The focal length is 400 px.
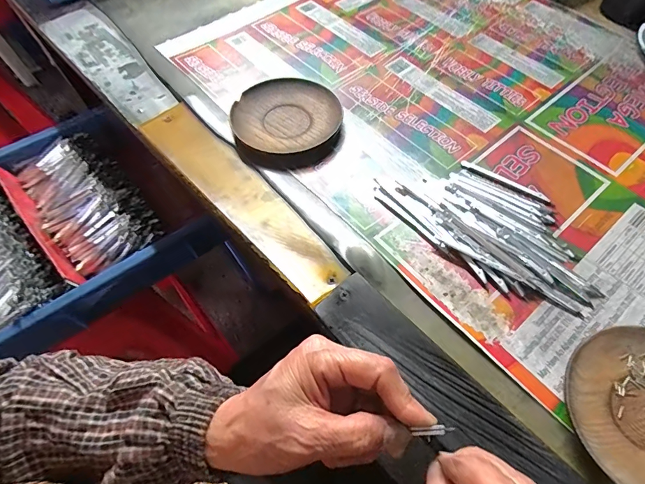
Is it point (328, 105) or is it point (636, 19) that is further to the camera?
point (636, 19)

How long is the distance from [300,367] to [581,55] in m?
0.511

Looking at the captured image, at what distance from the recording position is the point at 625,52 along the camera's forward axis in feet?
1.514

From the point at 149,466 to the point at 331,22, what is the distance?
526 millimetres

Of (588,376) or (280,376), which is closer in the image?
(280,376)

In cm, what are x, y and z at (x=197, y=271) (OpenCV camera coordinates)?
(-32.5, 7.8, 107.3)

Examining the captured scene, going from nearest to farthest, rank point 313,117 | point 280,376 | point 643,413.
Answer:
point 280,376, point 643,413, point 313,117

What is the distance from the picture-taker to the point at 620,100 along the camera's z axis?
0.421 metres

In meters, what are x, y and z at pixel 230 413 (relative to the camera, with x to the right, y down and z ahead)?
(-0.050, 0.096, 0.224)

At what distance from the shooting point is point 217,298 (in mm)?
1131

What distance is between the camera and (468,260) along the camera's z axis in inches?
12.74

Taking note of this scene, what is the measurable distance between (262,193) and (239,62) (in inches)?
8.43

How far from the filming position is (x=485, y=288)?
315 mm

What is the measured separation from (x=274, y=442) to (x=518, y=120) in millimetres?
392

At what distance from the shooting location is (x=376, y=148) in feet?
1.337

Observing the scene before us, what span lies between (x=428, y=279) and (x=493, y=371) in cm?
8.6

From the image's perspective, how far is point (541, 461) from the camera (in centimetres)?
24.0

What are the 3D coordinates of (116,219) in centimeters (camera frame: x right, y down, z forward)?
(-24.6, -2.7, 50.1)

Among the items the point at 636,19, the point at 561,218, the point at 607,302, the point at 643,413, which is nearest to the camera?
the point at 643,413

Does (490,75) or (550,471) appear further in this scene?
(490,75)

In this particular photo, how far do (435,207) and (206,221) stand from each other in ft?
0.886

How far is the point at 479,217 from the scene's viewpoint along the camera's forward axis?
337 mm

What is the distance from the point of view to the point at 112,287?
1.550ft
